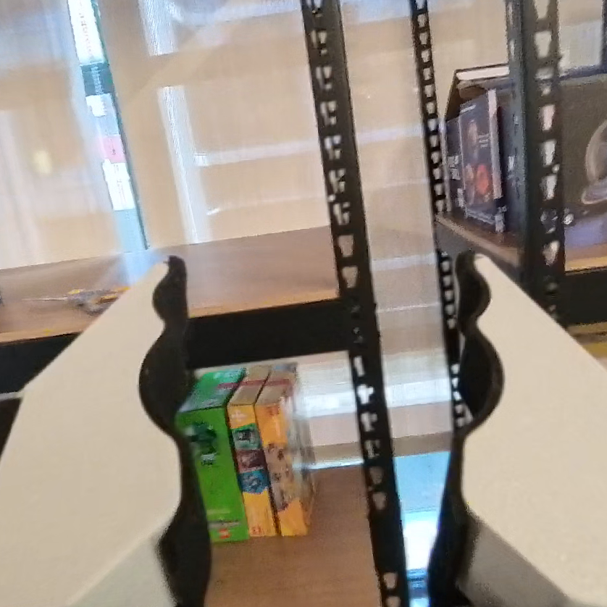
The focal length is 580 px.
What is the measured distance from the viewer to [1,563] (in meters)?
0.068

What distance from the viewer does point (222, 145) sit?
1.135 meters

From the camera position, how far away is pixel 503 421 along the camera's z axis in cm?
8.4

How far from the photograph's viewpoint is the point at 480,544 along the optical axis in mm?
69

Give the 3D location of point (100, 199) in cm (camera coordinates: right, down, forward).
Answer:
(-40.0, -20.5, 117.7)

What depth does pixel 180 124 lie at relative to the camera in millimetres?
1131

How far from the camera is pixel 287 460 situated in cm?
101.6

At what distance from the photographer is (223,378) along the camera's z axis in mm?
1137

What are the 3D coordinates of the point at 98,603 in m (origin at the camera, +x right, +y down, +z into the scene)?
(-0.022, 0.033, 0.064)

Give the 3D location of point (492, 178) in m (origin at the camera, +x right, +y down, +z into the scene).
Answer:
(0.249, -0.163, 0.753)

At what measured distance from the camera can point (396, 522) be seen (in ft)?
2.006

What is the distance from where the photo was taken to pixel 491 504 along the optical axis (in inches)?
2.81
